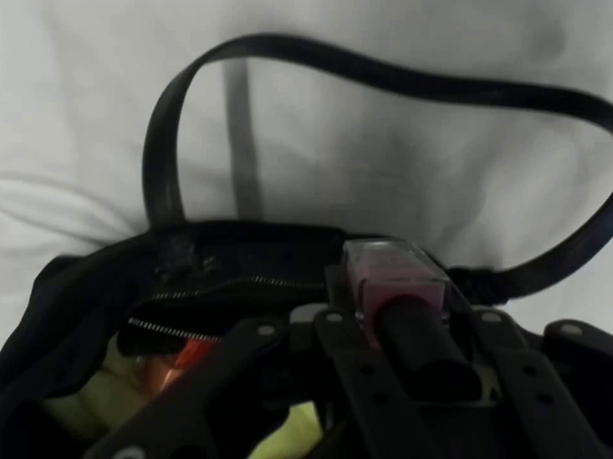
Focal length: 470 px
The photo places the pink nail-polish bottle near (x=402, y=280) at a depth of 5.9 in.
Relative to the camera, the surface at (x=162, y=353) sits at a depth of 10.5 in.
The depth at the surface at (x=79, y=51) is 10.8 in.
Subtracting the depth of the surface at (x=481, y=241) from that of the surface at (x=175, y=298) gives -2.6 in.
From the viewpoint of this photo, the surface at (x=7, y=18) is 10.6 in away.
